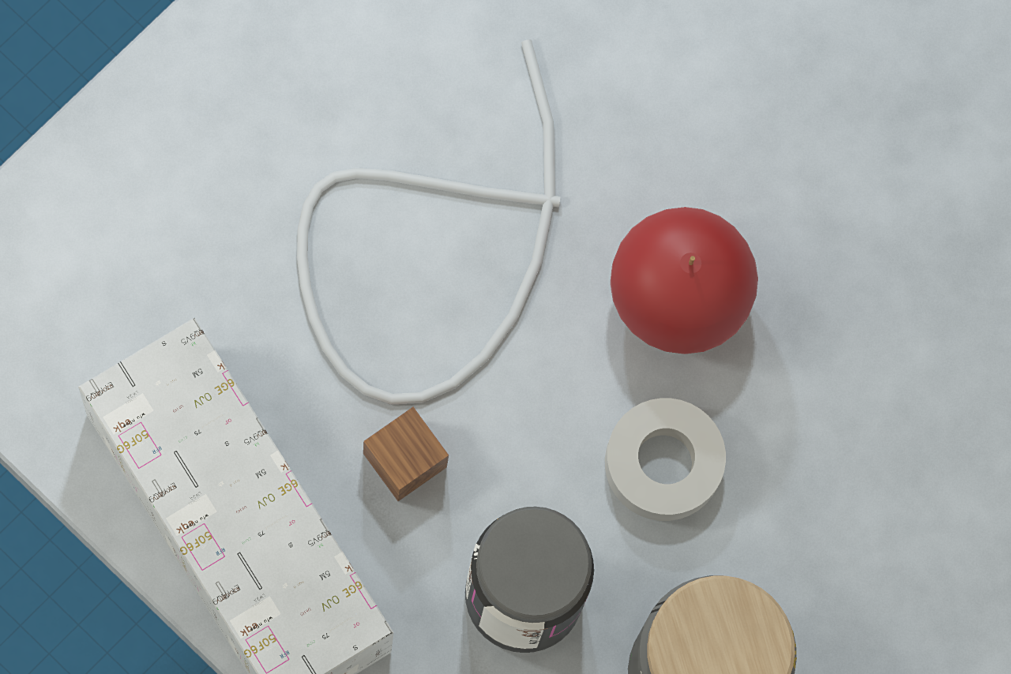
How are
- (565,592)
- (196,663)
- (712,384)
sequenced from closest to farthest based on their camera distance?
(565,592) → (712,384) → (196,663)

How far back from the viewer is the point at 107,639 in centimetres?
273.7

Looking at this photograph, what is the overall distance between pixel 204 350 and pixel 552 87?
10.67 inches

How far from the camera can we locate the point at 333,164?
2025 millimetres

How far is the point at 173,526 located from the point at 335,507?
0.12 metres

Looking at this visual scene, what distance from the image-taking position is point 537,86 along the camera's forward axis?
203.6 centimetres

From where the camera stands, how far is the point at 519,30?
205.0 centimetres

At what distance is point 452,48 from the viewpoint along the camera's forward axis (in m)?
2.04

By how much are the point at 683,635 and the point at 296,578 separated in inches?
8.24

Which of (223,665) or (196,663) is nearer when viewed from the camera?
(223,665)

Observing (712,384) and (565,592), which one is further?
(712,384)

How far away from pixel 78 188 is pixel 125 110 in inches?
2.09

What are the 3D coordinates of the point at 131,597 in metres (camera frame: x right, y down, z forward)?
(-0.290, 0.202, 2.745)

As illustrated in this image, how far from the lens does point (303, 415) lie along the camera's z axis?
1.99 meters

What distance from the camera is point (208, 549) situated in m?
1.90

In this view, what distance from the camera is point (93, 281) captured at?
200.2cm

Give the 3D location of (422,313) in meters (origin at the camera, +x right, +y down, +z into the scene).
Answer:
(-0.047, -0.013, 2.007)
